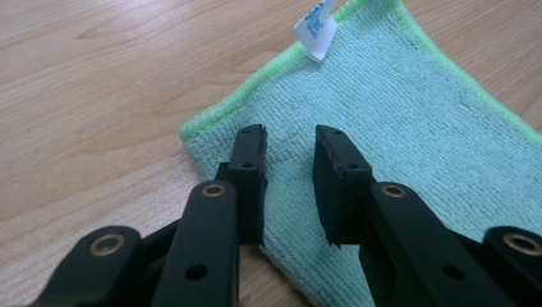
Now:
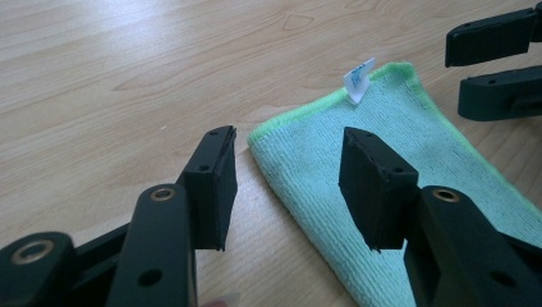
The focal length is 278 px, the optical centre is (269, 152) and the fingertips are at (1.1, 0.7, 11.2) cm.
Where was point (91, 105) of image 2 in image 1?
[50, 57]
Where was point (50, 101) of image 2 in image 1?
[0, 53]
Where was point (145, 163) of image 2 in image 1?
[117, 125]
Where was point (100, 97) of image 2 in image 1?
[62, 47]
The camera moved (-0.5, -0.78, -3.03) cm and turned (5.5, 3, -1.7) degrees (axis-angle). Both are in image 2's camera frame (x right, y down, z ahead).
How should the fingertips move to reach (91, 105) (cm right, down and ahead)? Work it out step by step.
Match in image 1: (50, 57)
Lens distortion: small
With the camera's turn undone = (50, 57) rotated by (-5.5, -3, 1.7) degrees = (35, 76)
Shift in x = 35 - 91 = -56 px
Pixels from centre = 35 - 269 = -234 px
Depth = (focal length * move right - pixels from centre * move ahead) / shift = (278 * (-0.5) - (-234) * (-3.03)) / (-56) = (-139 - 709.02) / (-56) = -848.02 / (-56) = 15.1 cm
Right of the camera = (x - centre x) * depth / focal length = (91 - 269) * 15.1 / 278 = -9.7 cm
Down from the camera = (y - centre y) * depth / focal length = (105 - 152) * 15.1 / 278 = -2.6 cm
Offset = (right, down, depth) - fingertips = (-9.7, -2.6, 15.1) - (1.1, 0.7, 11.2) = (-10.8, -3.3, 3.9) cm
Between the fingers? no
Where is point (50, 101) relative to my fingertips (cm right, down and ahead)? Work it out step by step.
Match in image 1: (0, 53)
Lens distortion: small
With the camera's turn undone = (0, 53) rotated by (-5.5, -3, 1.7) degrees = (-18, 70)
Shift in x = -18 - 50 = -68 px
Pixels from centre = -18 - 269 = -287 px
Depth = (focal length * move right - pixels from centre * move ahead) / shift = (278 * (-0.5) - (-287) * (-3.03)) / (-68) = (-139 - 869.61) / (-68) = -1008.61 / (-68) = 14.8 cm
Right of the camera ≈ -11.8 cm
Down from the camera ≈ -2.8 cm
Offset = (right, down, depth) - fingertips = (-11.8, -2.8, 14.8) - (1.1, 0.7, 11.2) = (-12.9, -3.5, 3.6) cm
Between the fingers? no
